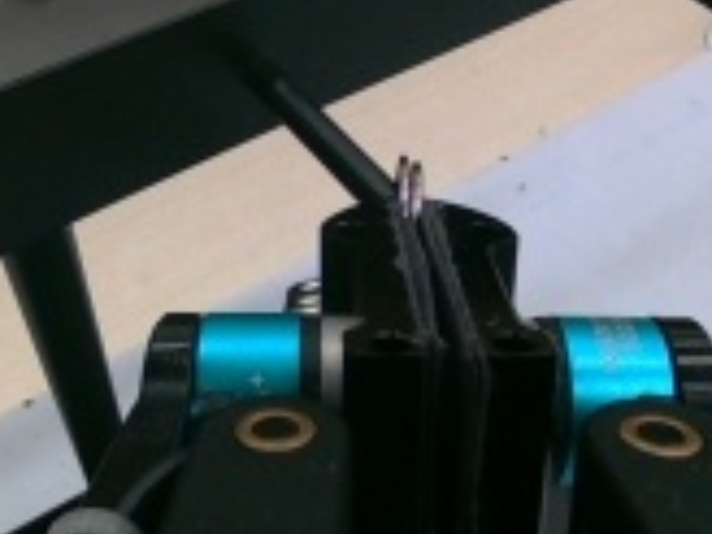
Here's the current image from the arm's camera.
Operator: Tell me if point (54, 123) is nearer to the camera than 5.2 centimetres.
Robot: no
Operator: Find the distance between the spot at pixel (49, 154) and the camera. Give it in centimetres. Use a full sentence.
Robot: The camera sees the spot at pixel (49, 154) at a depth of 11.9 centimetres.
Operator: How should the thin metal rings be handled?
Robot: Grip them gently and pull slowly, so they don't bend or slip.
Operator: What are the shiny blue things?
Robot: Metallic blue cylindrical parts, likely motors
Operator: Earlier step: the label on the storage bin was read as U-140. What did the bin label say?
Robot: The bin label said U-140.
Operator: How far would I have to move to get from the spot at pixel (49, 154) to point (388, 484) in a straight line? Give it in centimetres. Use a full sentence.
Robot: Point (388, 484) lies at a distance from the spot at pixel (49, 154) of about 6.4 centimetres.
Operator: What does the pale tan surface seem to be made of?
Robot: It looks like light-coloured wood or a wood-effect board.
Operator: Looking at this photo, would you say point (388, 484) is nearer to the camera than point (392, 219)?
Robot: yes
